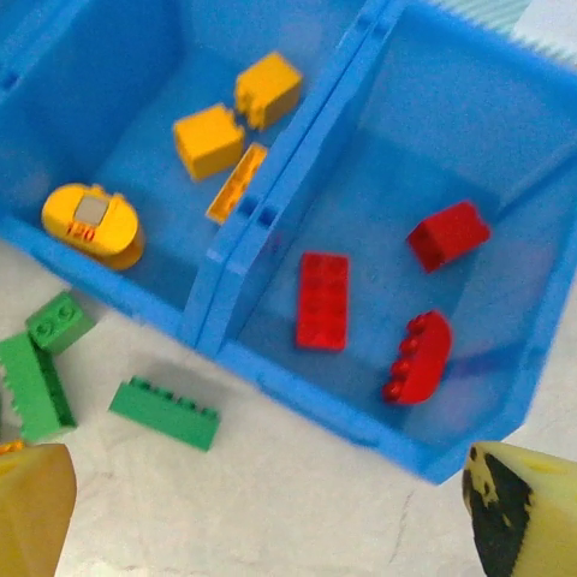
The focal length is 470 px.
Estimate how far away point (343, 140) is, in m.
0.324
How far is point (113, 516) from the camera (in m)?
0.288
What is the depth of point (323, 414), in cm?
26.3
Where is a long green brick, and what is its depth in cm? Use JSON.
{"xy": [41, 405], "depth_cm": 27.4}
